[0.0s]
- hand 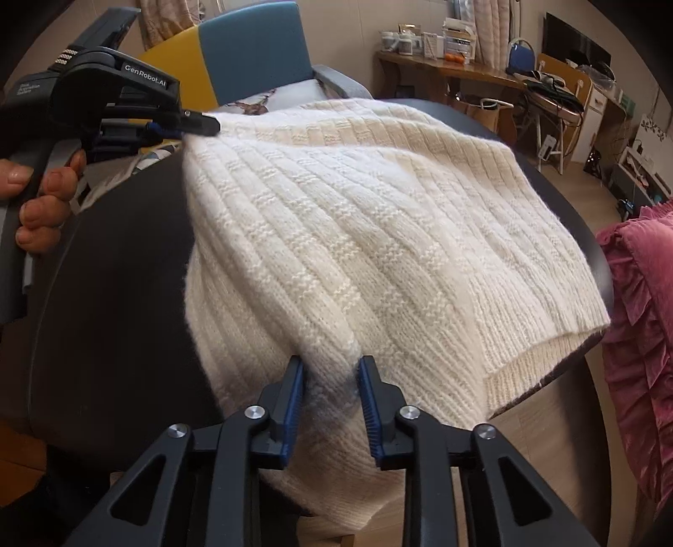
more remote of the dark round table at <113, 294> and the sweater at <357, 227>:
dark round table
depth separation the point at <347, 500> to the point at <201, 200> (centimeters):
2.9
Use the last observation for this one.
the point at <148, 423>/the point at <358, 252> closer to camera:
point at <358, 252>
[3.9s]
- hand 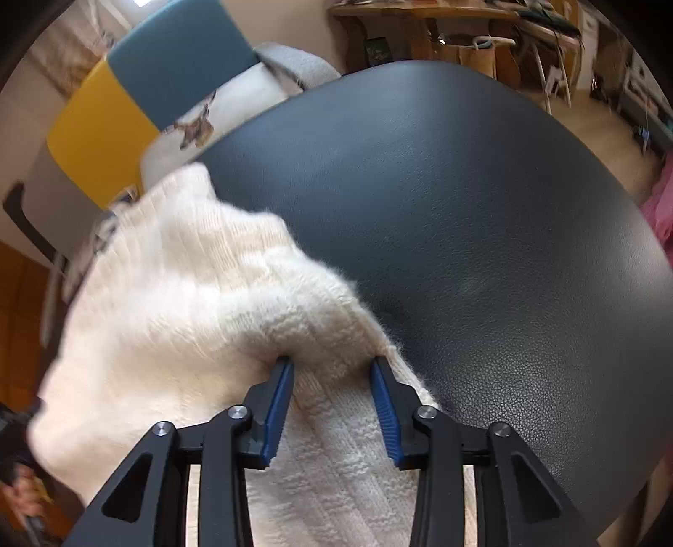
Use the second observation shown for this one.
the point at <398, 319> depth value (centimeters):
14.8
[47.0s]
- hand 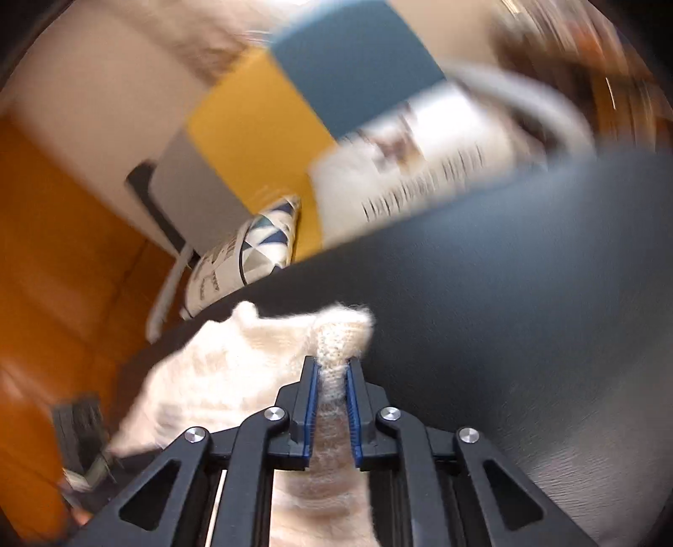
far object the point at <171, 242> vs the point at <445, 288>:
point at <171, 242>
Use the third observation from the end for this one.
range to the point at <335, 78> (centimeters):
59.2
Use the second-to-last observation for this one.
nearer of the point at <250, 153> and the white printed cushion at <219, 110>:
point at <250, 153>
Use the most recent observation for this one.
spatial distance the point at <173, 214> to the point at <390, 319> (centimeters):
107.6
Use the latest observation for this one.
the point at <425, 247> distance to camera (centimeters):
20.7
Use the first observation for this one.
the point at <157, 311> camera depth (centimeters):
21.4
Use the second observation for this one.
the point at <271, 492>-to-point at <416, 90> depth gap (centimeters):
11.0
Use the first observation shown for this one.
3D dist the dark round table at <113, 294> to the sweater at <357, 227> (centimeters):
30.1
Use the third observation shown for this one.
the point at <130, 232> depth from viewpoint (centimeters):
121.9
